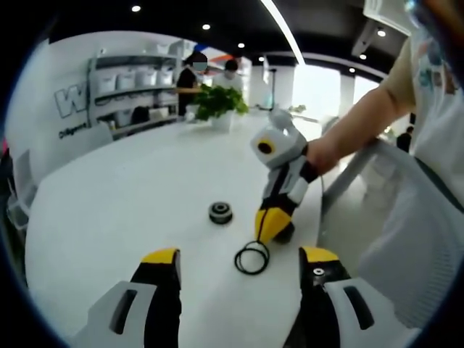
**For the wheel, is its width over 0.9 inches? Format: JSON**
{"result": true}

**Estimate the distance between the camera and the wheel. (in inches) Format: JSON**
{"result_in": 10.1}

